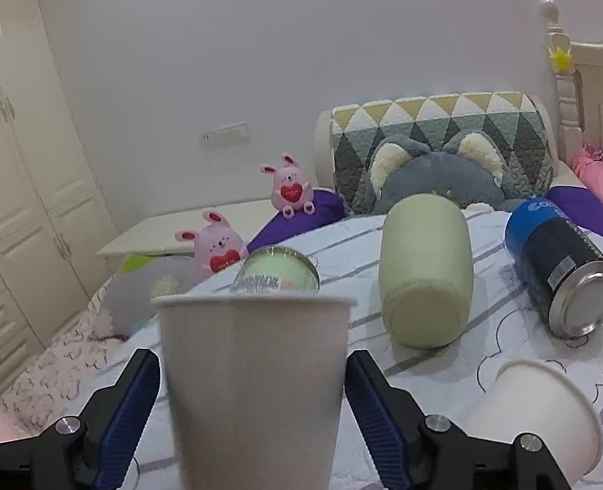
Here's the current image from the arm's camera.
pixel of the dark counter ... not visible
